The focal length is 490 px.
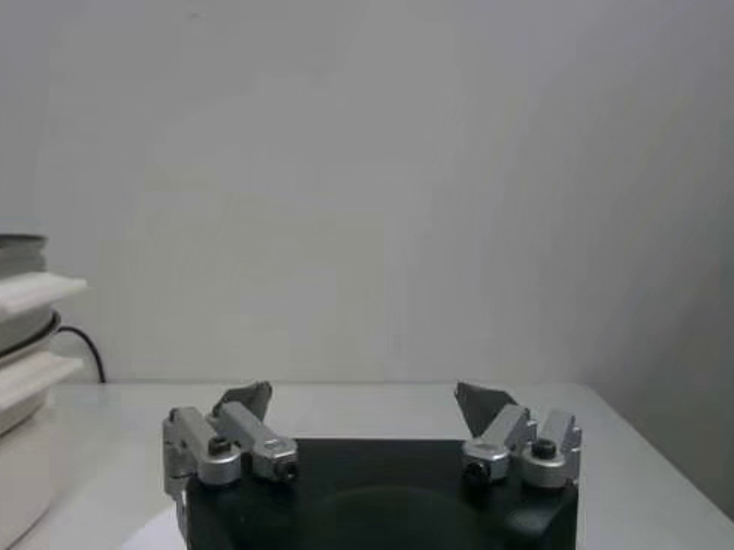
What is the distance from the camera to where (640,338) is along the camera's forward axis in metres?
0.62

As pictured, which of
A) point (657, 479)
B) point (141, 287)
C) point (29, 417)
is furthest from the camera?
point (141, 287)

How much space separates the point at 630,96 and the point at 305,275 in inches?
17.10

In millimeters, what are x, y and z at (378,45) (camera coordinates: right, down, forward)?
(13, -267, 572)

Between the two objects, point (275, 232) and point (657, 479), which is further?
point (275, 232)

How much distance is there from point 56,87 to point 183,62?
6.66 inches

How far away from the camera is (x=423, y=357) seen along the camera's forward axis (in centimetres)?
63.9

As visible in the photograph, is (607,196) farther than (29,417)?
Yes

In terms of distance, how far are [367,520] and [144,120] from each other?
605mm

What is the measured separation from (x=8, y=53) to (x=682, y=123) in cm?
81.8

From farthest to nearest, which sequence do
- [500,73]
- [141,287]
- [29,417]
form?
[141,287] > [500,73] > [29,417]

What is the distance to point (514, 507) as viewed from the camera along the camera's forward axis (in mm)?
135

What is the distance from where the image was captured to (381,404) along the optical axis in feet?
1.91

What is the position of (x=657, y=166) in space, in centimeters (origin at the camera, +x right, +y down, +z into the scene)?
(33.7, -12.6, 58.6)

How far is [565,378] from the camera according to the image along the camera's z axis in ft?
2.09

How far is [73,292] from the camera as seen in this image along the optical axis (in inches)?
13.80

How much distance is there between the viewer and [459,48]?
1.869 ft

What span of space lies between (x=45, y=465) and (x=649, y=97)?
70.8 cm

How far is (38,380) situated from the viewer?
12.90 inches

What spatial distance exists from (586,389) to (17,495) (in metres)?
0.60

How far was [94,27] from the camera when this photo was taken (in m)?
0.58

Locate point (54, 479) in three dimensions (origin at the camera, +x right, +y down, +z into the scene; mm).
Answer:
(-263, 171, 394)
